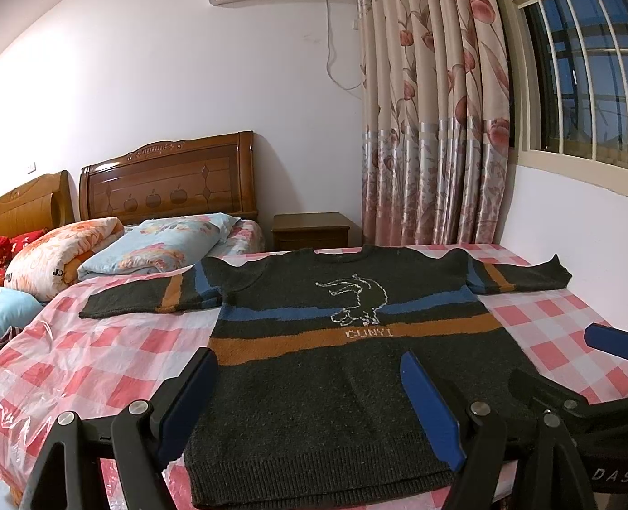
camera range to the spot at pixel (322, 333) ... 14 in
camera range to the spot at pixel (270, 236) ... 77 in
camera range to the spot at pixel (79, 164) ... 64 in
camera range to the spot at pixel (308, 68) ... 64 in
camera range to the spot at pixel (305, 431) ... 9 in
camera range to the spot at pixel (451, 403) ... 3 in
